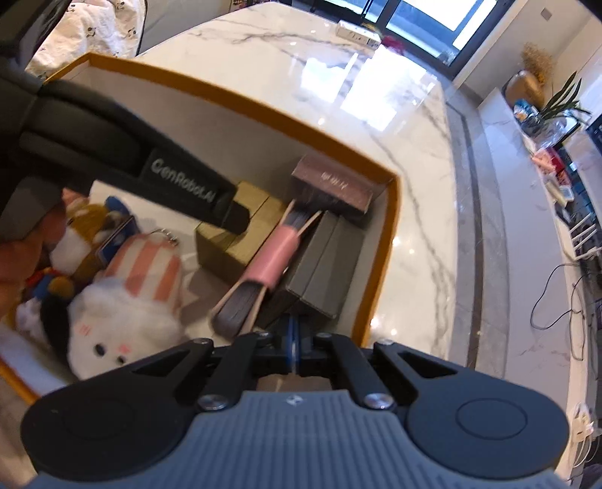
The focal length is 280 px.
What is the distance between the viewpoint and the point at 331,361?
8.7 cm

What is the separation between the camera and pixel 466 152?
1365 mm

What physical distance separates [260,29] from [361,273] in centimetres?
60.2

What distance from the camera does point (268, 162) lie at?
0.698ft

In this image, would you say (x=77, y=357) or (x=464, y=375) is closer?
(x=464, y=375)

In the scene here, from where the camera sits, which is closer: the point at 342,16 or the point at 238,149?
the point at 238,149

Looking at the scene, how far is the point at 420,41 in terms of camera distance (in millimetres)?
1940

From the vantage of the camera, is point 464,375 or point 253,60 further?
point 253,60

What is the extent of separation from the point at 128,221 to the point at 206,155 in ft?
0.315

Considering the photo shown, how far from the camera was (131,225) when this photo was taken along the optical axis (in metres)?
0.169

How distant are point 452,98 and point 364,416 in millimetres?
2442

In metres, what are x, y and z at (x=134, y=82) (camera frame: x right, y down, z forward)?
(-0.137, -0.144, 0.175)

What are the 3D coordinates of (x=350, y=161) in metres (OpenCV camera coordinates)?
(0.037, -0.064, 0.187)

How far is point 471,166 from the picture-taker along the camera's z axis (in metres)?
1.310

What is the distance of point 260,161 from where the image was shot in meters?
0.216

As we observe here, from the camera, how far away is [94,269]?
150mm

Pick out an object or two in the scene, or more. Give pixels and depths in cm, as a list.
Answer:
- maroon box [334,186]: 19.1 cm
- pink-banded book [263,271]: 16.3 cm

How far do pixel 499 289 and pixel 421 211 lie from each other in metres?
0.936
